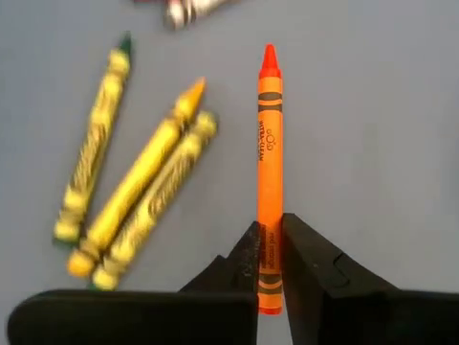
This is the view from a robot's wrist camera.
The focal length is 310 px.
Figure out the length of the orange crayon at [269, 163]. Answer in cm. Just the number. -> 9.0
